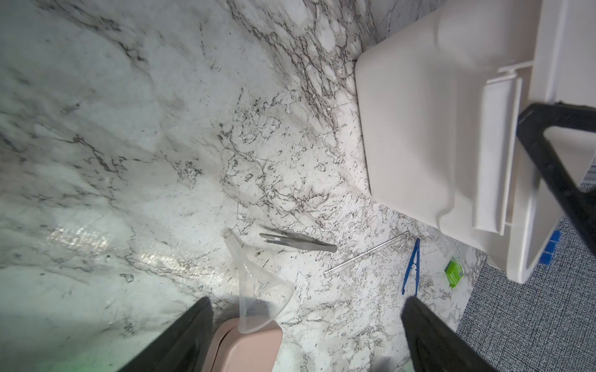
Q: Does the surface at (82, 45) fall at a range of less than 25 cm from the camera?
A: yep
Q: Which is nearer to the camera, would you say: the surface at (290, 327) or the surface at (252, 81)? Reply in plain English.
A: The surface at (252, 81), it seems.
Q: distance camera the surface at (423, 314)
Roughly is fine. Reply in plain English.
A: The camera is 8 cm from the surface at (423, 314).
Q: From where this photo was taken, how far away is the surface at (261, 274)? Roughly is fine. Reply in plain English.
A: It's about 22 cm away.
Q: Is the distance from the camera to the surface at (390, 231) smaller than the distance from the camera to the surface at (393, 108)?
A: nope
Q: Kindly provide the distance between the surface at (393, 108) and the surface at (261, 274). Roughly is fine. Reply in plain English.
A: About 22 cm, straight-line.
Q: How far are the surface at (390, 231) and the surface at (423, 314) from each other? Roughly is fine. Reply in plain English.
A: Just about 30 cm.
